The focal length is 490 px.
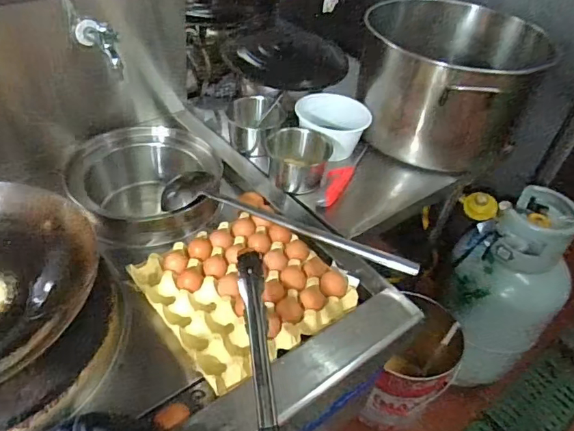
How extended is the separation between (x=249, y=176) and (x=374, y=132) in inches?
12.12

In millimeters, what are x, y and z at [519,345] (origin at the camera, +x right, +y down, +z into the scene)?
(644, 363, 1365)

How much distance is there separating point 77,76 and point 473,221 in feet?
3.473

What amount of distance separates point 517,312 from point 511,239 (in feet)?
0.760

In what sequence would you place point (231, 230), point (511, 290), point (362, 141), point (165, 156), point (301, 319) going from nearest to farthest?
point (301, 319)
point (231, 230)
point (165, 156)
point (362, 141)
point (511, 290)

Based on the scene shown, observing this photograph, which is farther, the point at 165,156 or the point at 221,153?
the point at 221,153

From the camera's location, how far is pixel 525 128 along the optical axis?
135.6 cm

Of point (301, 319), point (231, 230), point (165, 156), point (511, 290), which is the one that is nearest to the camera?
point (301, 319)

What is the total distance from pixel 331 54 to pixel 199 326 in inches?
28.03

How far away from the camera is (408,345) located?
1.408 m

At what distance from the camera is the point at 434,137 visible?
3.631 ft

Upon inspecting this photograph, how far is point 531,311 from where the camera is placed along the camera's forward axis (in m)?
1.310

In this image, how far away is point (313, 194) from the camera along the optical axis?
39.67 inches

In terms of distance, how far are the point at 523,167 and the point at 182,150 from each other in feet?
3.168

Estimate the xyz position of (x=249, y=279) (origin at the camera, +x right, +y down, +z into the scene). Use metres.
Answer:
(-0.047, 0.081, 0.609)

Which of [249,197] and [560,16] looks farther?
[560,16]

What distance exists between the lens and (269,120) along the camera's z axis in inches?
43.07

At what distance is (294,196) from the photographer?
1.006m

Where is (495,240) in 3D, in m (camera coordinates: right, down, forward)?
(0.524, 0.065, 1.255)

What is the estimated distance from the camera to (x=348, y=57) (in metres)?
1.158

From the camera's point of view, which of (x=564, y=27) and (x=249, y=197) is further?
(x=564, y=27)

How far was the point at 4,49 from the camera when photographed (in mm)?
1084

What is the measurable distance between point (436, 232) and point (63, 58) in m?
1.075
